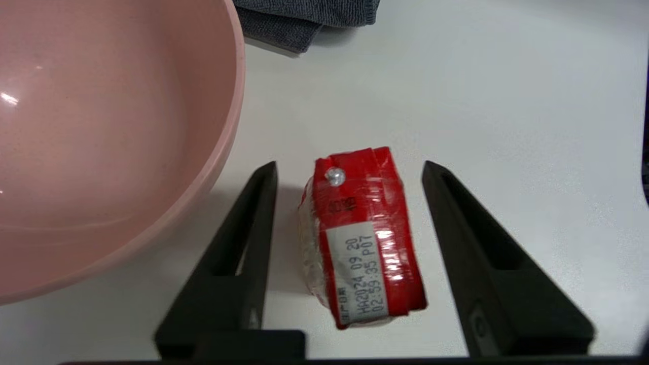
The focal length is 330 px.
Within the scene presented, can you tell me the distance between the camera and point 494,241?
93mm

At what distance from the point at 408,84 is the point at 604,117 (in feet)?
0.429

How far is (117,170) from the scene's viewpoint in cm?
16.8

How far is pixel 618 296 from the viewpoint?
18.5 cm

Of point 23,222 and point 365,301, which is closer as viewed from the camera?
point 365,301

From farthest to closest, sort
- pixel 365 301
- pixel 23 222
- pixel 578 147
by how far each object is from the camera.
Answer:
pixel 578 147, pixel 23 222, pixel 365 301

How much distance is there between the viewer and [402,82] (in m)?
0.203

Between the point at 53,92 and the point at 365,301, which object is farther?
the point at 53,92

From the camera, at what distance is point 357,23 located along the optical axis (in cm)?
18.3

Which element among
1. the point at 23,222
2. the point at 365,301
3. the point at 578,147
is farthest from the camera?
the point at 578,147

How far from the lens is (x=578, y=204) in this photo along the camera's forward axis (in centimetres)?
19.5

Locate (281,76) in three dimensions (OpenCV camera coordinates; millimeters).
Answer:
(-29, -66, 196)

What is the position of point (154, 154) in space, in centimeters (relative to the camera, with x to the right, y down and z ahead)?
(-9.2, -1.7, 17.1)

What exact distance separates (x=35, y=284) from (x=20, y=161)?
0.324ft

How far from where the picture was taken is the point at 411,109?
199mm

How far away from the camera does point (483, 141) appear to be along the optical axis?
0.652 ft

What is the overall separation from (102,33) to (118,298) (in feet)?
0.441

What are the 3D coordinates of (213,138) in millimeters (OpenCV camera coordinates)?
(-42, -18, 118)

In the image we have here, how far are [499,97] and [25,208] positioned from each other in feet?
0.872

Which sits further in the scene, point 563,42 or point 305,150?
point 563,42

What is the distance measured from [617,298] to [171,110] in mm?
270

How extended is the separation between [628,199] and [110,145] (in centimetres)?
30.1

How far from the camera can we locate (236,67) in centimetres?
11.4
